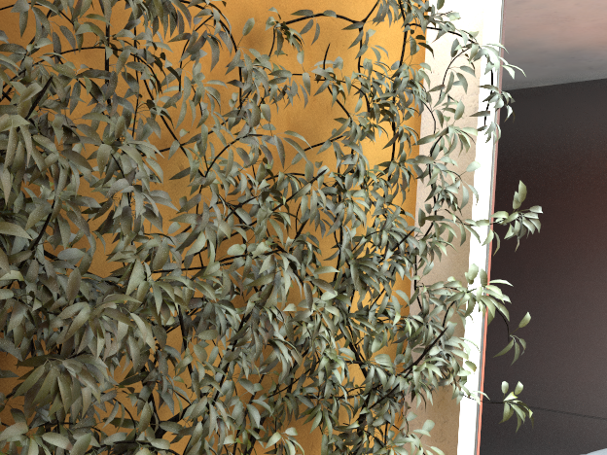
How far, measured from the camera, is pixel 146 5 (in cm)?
207

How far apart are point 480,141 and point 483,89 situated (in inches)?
7.6

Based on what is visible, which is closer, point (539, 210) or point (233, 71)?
point (233, 71)

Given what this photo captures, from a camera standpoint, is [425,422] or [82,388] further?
[425,422]

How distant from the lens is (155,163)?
2.12m

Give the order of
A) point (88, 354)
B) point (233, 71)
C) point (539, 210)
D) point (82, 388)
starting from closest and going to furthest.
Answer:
point (82, 388) → point (88, 354) → point (233, 71) → point (539, 210)

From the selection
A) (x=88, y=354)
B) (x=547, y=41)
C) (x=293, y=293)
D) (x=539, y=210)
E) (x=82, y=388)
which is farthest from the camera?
(x=547, y=41)

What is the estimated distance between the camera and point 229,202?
2645mm

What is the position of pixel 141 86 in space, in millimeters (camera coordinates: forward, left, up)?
(2402, 450, 392)

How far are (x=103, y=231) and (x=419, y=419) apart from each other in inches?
65.9

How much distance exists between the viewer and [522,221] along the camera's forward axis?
3062mm

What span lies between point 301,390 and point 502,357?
4115 mm

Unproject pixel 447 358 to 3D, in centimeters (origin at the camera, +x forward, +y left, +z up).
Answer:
(288, -48, -44)

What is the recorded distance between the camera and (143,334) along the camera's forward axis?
1736mm

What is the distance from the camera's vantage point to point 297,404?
9.06 feet

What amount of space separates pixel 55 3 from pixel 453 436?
81.2 inches

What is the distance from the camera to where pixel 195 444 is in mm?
2126

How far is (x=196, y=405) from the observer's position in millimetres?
2051

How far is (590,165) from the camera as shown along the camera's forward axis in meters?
6.28

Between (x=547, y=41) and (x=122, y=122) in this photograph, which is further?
(x=547, y=41)

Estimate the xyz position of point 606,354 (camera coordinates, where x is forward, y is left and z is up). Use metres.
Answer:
(6.06, -2.11, -0.89)

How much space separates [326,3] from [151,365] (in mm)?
1463

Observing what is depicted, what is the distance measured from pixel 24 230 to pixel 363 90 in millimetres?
1435
